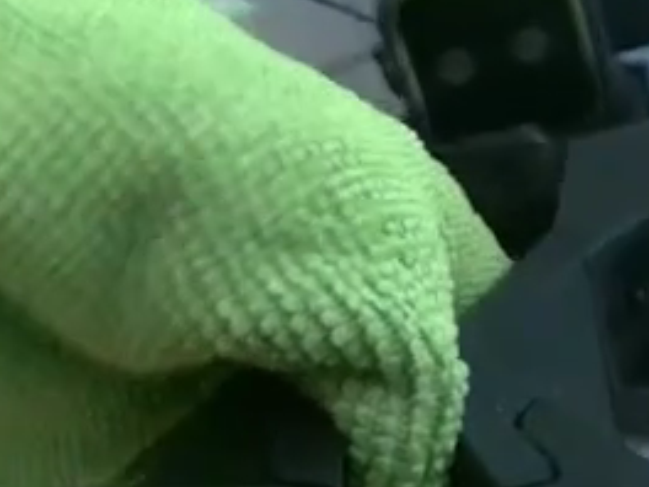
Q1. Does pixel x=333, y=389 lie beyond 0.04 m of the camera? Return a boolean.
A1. True

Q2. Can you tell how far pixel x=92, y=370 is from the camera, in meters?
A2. About 0.088 m.

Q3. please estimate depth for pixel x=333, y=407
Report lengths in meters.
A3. About 0.071 m.

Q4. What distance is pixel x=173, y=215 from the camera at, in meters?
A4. About 0.076 m.

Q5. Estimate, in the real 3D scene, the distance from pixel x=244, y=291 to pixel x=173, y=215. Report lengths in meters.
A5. About 0.011 m.

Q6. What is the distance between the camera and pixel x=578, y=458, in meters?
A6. About 0.065 m.

